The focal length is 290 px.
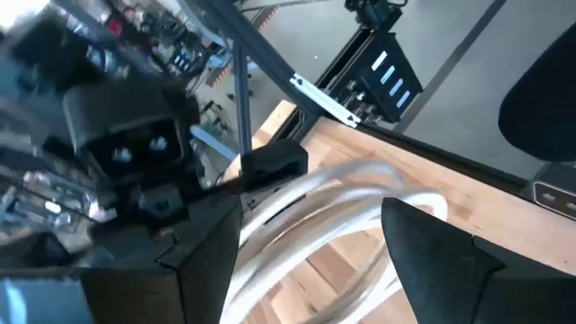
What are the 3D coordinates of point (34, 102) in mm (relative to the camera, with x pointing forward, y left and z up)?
(163, 145, 35)

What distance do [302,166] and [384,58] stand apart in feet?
1.76

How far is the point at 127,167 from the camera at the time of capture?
154 mm

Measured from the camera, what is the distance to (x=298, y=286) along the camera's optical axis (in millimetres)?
444

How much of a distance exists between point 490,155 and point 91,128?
1415 millimetres

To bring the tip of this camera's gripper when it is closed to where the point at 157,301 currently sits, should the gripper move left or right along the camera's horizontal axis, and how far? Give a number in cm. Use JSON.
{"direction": "left", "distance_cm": 3.2}

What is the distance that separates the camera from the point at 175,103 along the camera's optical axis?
143 mm

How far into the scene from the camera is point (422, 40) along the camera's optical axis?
73.05 inches

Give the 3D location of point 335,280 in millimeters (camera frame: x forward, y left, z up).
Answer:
(409, -63, -162)

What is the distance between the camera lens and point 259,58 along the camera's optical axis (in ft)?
1.70

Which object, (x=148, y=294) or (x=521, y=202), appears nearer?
(x=148, y=294)

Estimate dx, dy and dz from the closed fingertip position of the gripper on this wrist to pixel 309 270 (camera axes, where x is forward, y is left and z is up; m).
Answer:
(0.336, -0.019, -0.143)

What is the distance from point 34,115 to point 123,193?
2.89 inches

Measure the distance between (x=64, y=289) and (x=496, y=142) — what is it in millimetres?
1484

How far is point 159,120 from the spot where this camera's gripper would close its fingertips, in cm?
8.9

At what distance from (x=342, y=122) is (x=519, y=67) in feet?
4.18

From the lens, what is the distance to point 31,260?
13.3cm

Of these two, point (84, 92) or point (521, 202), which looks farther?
point (521, 202)

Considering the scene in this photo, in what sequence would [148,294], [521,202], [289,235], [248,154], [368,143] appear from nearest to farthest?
[148,294] < [289,235] < [248,154] < [521,202] < [368,143]

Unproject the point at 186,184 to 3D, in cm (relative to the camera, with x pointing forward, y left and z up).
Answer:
(17.3, 6.1, -1.1)

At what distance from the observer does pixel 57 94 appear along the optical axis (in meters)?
0.17

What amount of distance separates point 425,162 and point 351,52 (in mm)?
358

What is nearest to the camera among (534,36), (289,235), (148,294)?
(148,294)

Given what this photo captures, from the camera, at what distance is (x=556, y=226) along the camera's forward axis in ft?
0.93

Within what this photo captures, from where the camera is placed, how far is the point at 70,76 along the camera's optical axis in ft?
0.55

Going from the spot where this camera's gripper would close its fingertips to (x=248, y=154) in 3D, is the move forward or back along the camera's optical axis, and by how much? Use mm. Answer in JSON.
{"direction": "forward", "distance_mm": 81}

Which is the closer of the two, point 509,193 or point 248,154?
point 248,154
